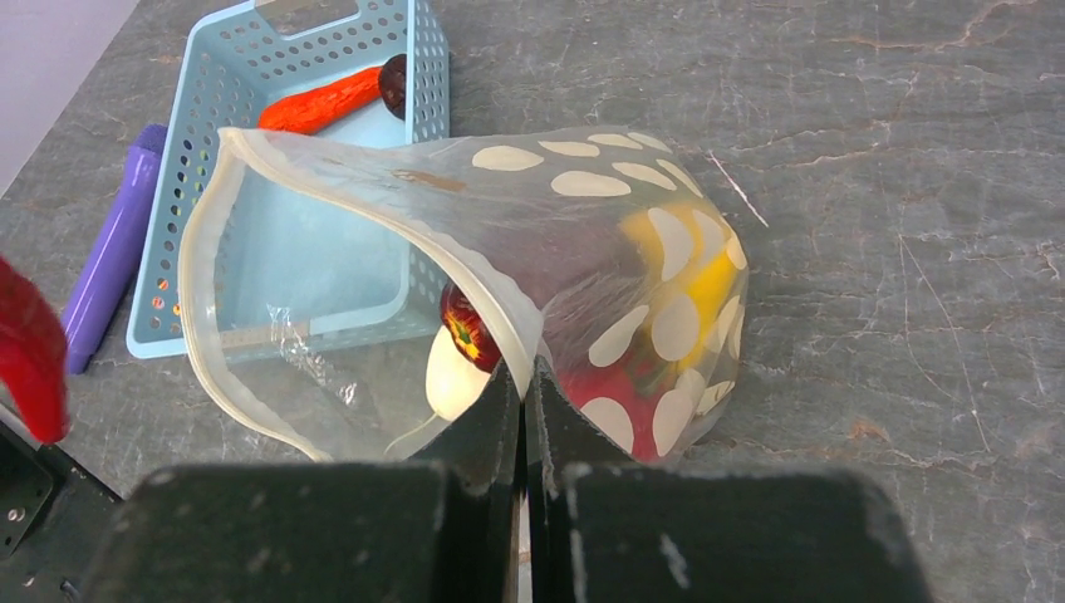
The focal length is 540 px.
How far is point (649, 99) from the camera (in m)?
0.402
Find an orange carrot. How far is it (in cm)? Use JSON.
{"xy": [300, 113], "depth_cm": 46.1}
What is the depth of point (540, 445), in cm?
8.6
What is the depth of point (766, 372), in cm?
32.0
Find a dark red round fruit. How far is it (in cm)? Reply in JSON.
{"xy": [393, 72], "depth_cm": 42.0}
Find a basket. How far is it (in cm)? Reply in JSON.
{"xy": [253, 63], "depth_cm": 48.4}
